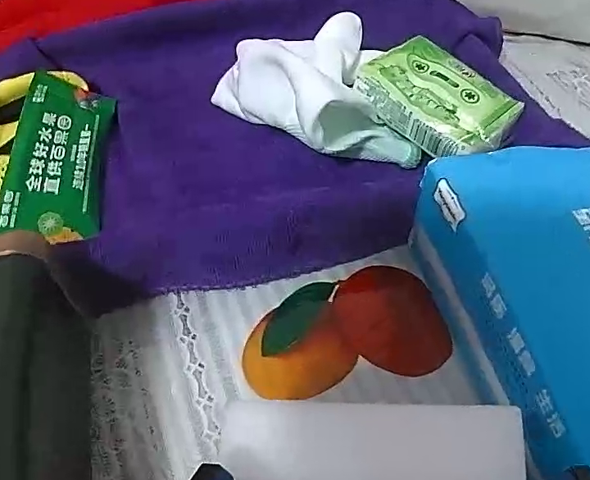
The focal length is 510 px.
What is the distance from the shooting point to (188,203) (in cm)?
23.2

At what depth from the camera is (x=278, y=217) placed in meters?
0.188

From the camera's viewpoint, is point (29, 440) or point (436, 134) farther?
point (436, 134)

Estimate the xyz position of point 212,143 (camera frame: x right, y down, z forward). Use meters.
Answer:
(-0.044, -0.051, 0.261)

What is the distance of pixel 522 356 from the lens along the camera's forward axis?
133 mm

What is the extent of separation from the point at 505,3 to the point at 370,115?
0.660ft

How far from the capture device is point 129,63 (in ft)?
1.026

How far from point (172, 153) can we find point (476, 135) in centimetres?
15.1

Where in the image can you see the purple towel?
(239, 197)

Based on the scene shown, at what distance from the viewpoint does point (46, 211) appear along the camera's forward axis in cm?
21.1

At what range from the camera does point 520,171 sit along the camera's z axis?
0.167m

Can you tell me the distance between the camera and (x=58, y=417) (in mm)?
142

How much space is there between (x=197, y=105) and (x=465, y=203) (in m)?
0.180

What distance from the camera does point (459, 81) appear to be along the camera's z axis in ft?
0.779

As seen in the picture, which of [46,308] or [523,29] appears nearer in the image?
[46,308]

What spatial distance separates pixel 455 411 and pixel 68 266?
14.1 cm

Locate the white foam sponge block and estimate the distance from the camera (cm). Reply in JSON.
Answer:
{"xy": [374, 464], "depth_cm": 10.7}

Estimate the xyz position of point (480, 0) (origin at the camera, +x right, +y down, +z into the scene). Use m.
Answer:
(0.128, -0.189, 0.335)

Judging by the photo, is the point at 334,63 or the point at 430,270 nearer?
the point at 430,270
